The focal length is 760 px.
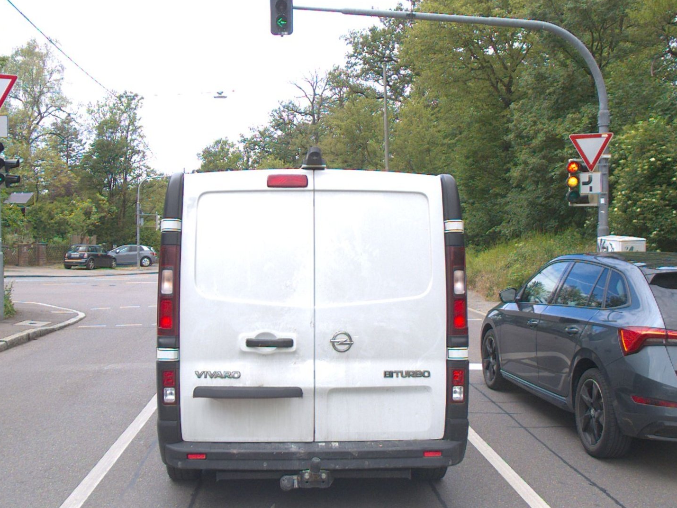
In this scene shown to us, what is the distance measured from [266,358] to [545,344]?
137 inches

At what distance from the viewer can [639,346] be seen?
5271 millimetres

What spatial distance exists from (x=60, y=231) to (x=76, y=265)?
24.7ft

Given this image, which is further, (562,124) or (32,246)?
(32,246)

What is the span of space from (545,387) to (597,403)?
3.32 ft

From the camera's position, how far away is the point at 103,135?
63745mm

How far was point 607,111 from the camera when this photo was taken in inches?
879

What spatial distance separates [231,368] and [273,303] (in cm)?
42

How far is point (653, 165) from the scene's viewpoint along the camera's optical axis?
18.8 meters

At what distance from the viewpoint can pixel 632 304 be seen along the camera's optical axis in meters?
5.58

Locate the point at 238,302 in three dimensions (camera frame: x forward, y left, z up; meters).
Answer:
(4.21, 0.55, -0.26)

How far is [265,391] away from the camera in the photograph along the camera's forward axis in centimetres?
412

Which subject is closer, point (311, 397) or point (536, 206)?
point (311, 397)

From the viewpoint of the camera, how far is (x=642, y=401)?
17.1 feet

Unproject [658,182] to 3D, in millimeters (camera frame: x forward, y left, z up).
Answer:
(19103, -7834, 1680)

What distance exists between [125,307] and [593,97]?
15.8 m

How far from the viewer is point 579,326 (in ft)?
20.2

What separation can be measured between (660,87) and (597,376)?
20881 millimetres

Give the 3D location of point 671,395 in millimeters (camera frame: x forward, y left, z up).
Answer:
(5024, -2133, -868)

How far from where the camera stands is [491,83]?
32.1 meters

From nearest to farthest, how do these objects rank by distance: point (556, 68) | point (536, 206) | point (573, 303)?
point (573, 303) < point (556, 68) < point (536, 206)

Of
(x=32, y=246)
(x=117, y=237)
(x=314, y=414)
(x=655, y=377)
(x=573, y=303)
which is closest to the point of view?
(x=314, y=414)
